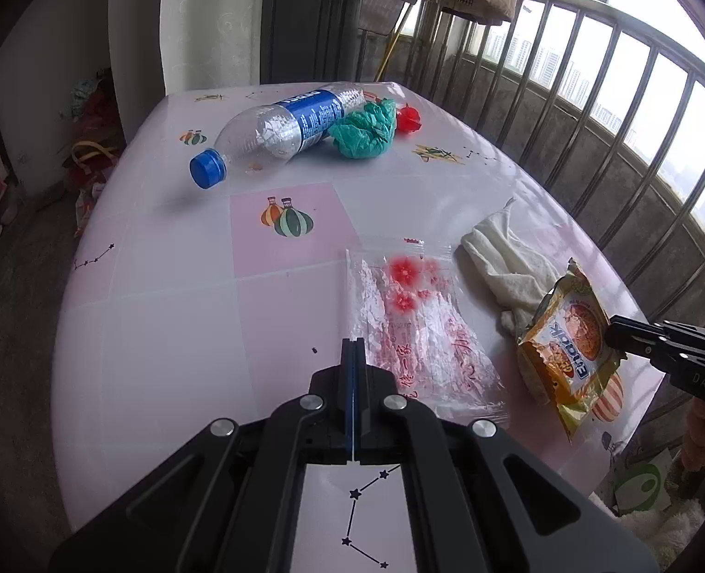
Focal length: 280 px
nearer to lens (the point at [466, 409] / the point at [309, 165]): the point at [466, 409]
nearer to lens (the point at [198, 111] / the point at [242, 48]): the point at [198, 111]
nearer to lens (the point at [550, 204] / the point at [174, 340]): the point at [174, 340]
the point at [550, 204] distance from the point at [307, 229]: 324 millimetres
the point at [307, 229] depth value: 210 millimetres
